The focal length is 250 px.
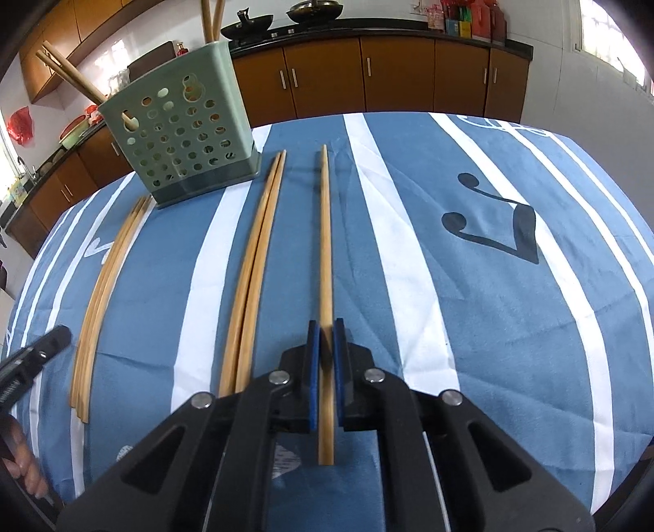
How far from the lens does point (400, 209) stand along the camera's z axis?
18.2 cm

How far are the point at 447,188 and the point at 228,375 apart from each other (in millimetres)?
215

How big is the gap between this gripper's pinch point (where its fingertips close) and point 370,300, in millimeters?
32

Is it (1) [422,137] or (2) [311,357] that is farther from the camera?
(1) [422,137]

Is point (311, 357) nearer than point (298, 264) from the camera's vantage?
Yes

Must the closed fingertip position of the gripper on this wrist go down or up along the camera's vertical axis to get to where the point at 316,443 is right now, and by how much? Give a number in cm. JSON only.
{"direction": "down", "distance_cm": 4.7}

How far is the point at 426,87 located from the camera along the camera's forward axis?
1.059m

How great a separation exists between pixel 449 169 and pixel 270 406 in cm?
24.3

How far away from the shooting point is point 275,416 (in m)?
0.061

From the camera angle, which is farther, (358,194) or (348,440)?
(358,194)

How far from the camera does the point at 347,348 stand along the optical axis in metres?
0.092

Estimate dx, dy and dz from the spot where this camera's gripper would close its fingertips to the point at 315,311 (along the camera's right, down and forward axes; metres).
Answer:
(-0.007, -0.011, 0.011)

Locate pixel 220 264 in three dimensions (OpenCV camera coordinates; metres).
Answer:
(-0.076, -0.001, 0.170)

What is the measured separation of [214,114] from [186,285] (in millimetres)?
146

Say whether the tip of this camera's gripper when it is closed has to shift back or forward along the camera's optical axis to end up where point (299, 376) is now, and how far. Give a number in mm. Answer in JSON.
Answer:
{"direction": "back", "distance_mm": 51}

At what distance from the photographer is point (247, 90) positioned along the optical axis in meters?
1.010

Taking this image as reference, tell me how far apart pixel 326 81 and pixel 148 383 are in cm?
137.6

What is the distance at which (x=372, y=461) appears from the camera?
89 mm

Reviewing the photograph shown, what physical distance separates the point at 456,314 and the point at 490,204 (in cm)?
11.5

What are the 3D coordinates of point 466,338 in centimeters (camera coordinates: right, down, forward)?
(7.6, 3.9, 11.7)

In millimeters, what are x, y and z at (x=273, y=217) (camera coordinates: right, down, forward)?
(-41, -38, 192)

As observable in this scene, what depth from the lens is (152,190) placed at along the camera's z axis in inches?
8.60

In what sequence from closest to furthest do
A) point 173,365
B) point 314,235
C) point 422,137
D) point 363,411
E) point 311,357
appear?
point 363,411 < point 311,357 < point 173,365 < point 314,235 < point 422,137

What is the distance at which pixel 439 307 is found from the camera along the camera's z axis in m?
0.131

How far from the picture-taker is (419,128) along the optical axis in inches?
10.74

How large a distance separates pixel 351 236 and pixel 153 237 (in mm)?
194

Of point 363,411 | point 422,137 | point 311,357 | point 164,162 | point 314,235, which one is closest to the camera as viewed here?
point 363,411
